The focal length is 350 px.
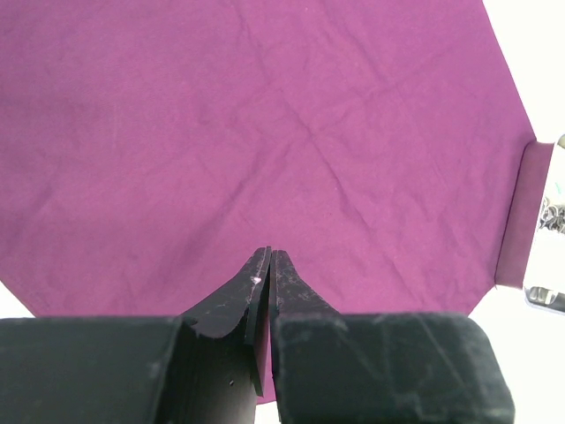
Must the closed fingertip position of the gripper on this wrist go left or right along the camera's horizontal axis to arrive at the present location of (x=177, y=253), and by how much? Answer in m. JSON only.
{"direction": "left", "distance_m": 0.095}

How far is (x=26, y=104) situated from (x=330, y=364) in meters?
0.342

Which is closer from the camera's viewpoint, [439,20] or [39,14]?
[39,14]

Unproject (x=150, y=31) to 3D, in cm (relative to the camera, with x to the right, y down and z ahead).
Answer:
(-12.0, -16.6, 30.6)

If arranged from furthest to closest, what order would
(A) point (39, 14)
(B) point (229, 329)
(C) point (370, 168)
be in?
(C) point (370, 168) > (A) point (39, 14) > (B) point (229, 329)

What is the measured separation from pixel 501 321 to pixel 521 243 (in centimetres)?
11.9

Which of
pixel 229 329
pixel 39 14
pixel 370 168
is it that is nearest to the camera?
pixel 229 329

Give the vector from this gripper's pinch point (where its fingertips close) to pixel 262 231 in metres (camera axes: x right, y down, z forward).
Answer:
(-0.017, -0.001, 0.204)

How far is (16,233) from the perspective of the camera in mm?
278

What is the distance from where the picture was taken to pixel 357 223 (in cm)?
39.2

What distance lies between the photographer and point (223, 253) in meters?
0.340

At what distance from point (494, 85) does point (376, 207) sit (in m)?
0.242

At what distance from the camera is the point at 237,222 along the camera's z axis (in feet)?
1.128

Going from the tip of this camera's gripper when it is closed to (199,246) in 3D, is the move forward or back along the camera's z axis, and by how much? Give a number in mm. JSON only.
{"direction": "forward", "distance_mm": 182}

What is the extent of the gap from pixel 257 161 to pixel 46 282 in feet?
0.702

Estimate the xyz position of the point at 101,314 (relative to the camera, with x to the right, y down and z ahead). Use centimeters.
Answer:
(-16.2, 8.6, 30.3)

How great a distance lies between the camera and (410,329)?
0.034 m

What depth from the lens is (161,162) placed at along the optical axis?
0.316m

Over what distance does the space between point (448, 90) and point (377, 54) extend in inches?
4.26

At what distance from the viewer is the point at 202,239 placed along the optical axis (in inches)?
13.07

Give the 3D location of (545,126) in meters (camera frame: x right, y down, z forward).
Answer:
(0.374, -0.130, 0.491)

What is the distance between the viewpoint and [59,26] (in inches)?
11.13

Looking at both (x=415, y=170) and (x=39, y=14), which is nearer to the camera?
(x=39, y=14)

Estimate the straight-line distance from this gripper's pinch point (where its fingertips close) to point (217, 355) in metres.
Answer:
0.101

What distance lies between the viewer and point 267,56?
345mm

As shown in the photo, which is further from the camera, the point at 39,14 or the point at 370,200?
the point at 370,200

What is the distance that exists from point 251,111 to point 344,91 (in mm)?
110
